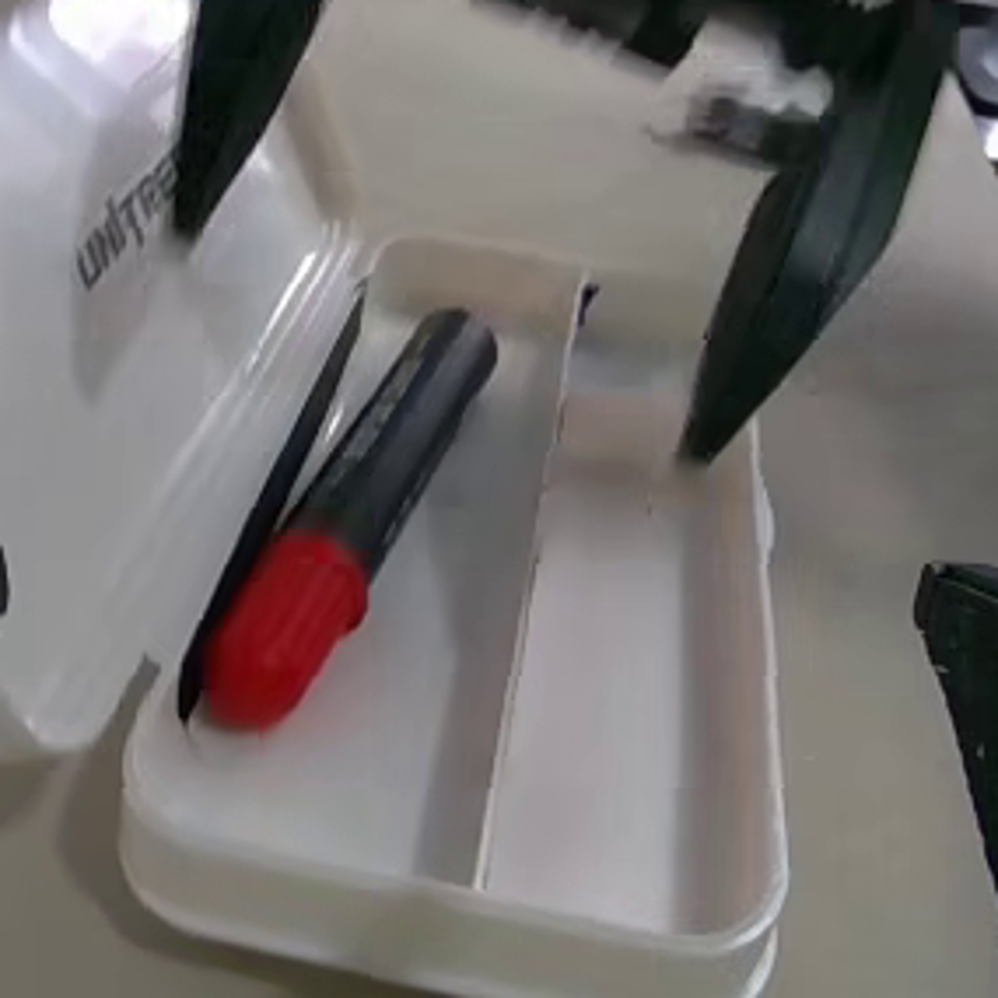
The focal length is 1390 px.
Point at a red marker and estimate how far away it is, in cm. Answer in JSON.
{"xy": [306, 597], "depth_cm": 22.1}
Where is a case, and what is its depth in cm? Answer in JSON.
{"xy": [516, 807], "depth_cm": 20.3}
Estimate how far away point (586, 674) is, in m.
0.226
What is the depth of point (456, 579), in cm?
24.3
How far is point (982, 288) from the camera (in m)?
0.366
